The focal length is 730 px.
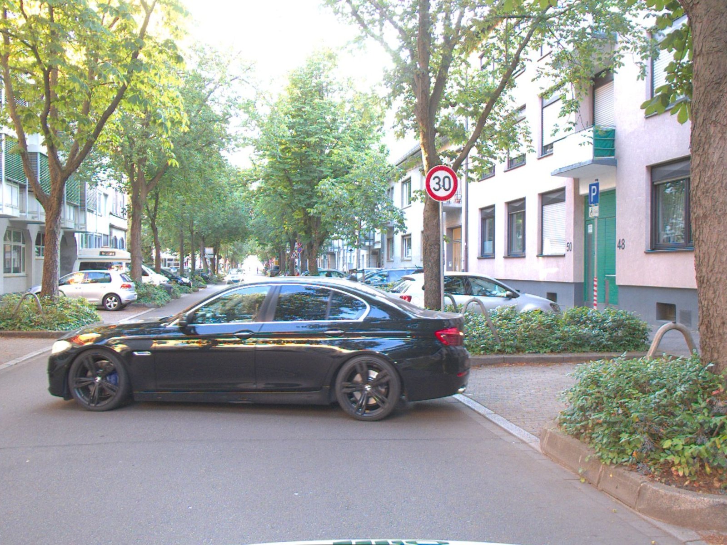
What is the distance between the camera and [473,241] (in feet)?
101

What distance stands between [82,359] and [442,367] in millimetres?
3914

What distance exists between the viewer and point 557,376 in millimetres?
10565

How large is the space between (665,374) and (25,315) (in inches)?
605

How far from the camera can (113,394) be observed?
7.99m

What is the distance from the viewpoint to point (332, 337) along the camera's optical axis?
7.71 m

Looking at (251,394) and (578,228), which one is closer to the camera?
(251,394)

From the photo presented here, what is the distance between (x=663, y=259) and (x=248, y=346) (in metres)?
12.0

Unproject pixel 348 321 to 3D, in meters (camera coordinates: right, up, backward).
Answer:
(-0.16, -0.49, -7.76)

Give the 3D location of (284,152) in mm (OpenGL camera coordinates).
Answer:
(-4109, 5955, -38059)

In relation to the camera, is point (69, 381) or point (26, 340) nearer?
point (69, 381)

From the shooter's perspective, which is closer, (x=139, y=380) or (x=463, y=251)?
(x=139, y=380)

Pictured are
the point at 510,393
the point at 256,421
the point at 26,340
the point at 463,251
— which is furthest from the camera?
the point at 463,251

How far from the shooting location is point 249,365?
7.75m

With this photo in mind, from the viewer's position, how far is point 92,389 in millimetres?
7992

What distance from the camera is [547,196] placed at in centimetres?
2330

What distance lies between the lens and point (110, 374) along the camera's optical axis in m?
7.99

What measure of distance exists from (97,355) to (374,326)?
2977 mm

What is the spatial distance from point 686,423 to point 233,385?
14.6 feet

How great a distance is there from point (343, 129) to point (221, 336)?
29974 mm

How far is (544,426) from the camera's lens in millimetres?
7351

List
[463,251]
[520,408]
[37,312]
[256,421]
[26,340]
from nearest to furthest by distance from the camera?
[256,421], [520,408], [26,340], [37,312], [463,251]

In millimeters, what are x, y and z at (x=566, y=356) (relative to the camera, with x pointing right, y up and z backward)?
(3334, -1311, -12077)
